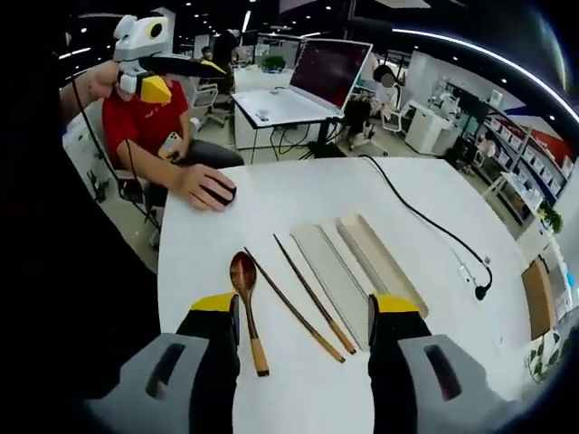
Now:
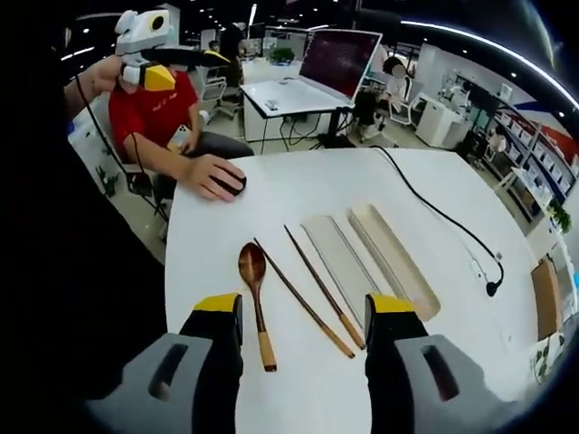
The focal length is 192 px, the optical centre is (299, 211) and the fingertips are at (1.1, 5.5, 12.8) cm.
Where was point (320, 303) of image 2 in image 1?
[310, 311]
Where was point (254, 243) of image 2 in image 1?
[245, 252]
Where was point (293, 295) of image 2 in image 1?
[283, 302]
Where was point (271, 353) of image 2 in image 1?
[264, 359]
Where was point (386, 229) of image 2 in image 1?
[374, 237]
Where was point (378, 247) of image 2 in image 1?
[366, 255]
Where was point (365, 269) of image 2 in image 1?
[353, 277]
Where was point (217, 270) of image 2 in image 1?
[209, 277]
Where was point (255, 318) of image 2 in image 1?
[247, 325]
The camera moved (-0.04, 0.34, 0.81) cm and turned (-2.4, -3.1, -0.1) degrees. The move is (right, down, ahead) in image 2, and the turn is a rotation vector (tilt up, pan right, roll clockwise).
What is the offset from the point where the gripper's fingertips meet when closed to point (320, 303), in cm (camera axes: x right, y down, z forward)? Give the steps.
Match in image 1: (310, 311)
Lens distortion: small
Corrected for the turn = (310, 311) rotated by (2.4, 3.1, 0.1) degrees = (320, 301)
Shift in y = 301 - 303 = -2 px, too small to triangulate
Depth ≈ 24.2 cm
Right of the camera ≈ 2.9 cm
Down from the camera ≈ 12.8 cm
Offset = (right, down, depth) - fingertips = (2.9, 12.8, 24.2) - (1.1, 5.5, 12.8) = (1.8, 7.3, 11.4) cm
Would the fingertips close on that exact spot? no
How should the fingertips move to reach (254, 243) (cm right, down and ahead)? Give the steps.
Match in image 1: (245, 252)
Lens distortion: small
Corrected for the turn = (245, 252) rotated by (2.4, 3.1, 0.1) degrees = (256, 243)
Shift in x = 256 - 254 = 2 px, too small to triangulate
Depth ≈ 29.9 cm
Right of the camera ≈ -7.2 cm
Down from the camera ≈ 5.2 cm
Offset = (right, down, depth) - fingertips = (-7.2, 5.2, 29.9) - (1.1, 5.5, 12.8) = (-8.3, -0.3, 17.1) cm
Would the fingertips close on that exact spot? no
